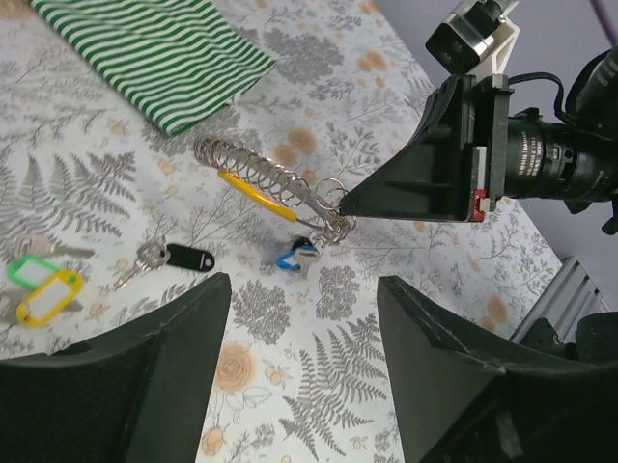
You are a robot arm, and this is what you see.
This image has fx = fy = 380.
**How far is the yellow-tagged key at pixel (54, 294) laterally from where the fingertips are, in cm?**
left: 18.7

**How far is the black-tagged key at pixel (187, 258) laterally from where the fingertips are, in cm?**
left: 10.8

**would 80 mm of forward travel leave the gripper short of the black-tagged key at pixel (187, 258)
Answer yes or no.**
Yes

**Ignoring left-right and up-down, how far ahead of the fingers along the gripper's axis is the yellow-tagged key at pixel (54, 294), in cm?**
6.3

